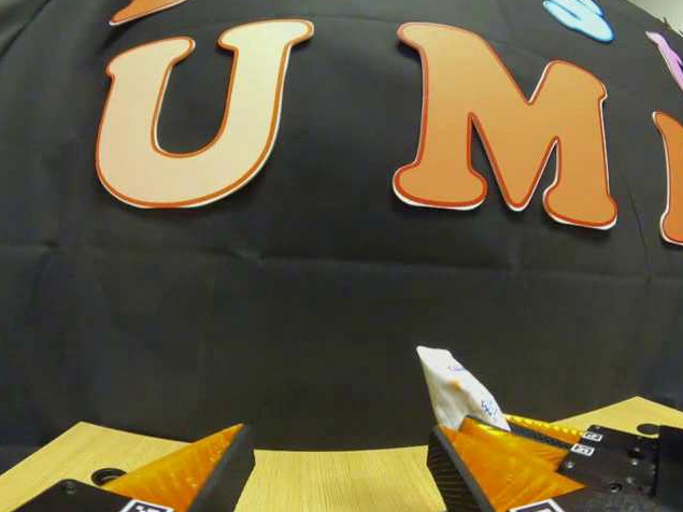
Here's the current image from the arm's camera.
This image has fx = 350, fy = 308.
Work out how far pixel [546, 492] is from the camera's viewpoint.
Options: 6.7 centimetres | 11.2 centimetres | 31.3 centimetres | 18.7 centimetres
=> 6.7 centimetres
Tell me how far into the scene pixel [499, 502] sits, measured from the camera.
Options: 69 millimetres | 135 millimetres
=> 69 millimetres
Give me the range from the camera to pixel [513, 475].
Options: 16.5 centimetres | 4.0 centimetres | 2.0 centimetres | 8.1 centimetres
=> 8.1 centimetres
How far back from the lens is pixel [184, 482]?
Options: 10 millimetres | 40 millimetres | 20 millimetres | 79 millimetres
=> 79 millimetres
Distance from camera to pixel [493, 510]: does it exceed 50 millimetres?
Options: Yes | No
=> Yes
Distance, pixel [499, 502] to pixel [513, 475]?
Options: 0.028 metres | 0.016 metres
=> 0.016 metres
